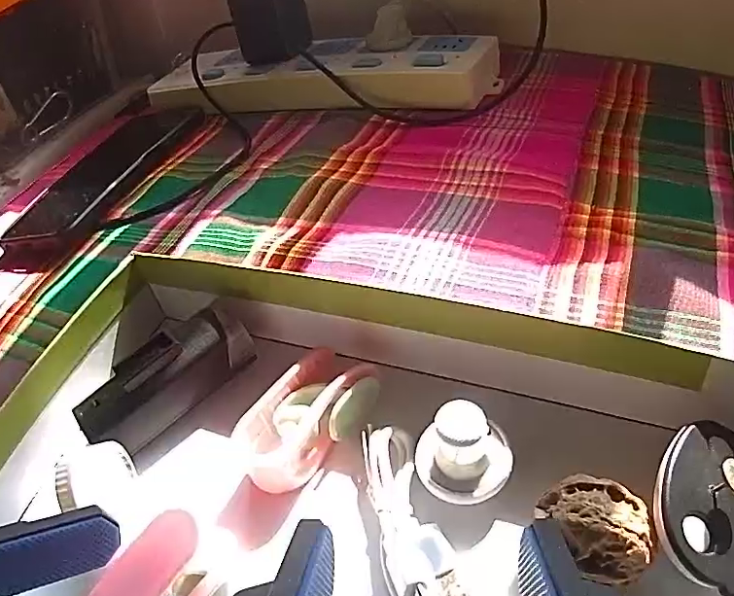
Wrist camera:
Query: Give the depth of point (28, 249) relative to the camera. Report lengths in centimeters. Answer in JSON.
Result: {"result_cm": 32.1}
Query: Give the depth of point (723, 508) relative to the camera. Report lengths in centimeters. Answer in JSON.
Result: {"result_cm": 12.2}
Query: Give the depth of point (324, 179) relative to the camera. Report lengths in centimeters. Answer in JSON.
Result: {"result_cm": 30.4}
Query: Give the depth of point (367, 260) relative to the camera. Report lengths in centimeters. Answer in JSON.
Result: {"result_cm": 24.3}
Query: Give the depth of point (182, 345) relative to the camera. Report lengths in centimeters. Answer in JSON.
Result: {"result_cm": 19.5}
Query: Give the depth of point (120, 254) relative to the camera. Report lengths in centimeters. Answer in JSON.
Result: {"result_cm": 29.7}
